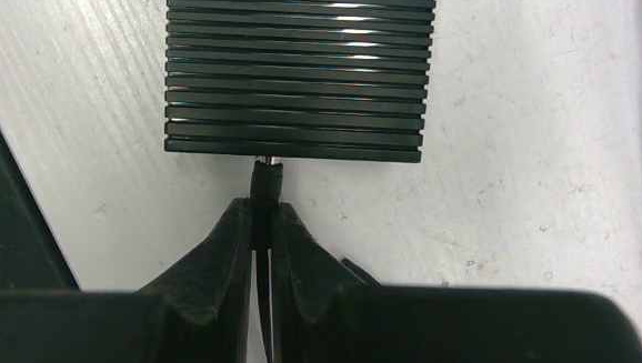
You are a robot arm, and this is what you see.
A straight line from the table seen at (x=527, y=110) to the plug seen at (x=267, y=179) would be 8.4 centimetres long.
For the box seen at (x=303, y=43) versus the spot at pixel (x=36, y=124), closer to the camera is the box seen at (x=303, y=43).
The distance from the camera to the plug seen at (x=267, y=179) is 13.3 centimetres.
Straight-line distance, the spot at pixel (x=554, y=182) to the box seen at (x=303, y=43): 9.7 centimetres.
The camera is separated from the table seen at (x=527, y=110) by 15.4 centimetres.
The nearer to the camera, of the spot at pixel (x=262, y=102) and the spot at pixel (x=384, y=239), is the spot at pixel (x=262, y=102).
The Euclidean distance from the spot at pixel (x=262, y=102) to the spot at pixel (x=384, y=239) measures 6.7 centimetres.
The estimated depth of the spot at pixel (x=554, y=182) from the camera is 16.1 centimetres.
